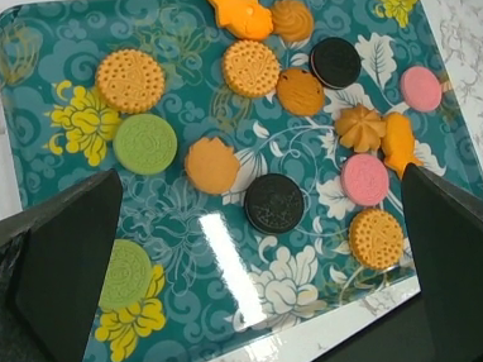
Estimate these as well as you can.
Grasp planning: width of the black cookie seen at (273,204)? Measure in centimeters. 4.5 cm
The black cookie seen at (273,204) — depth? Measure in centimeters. 36.8 cm
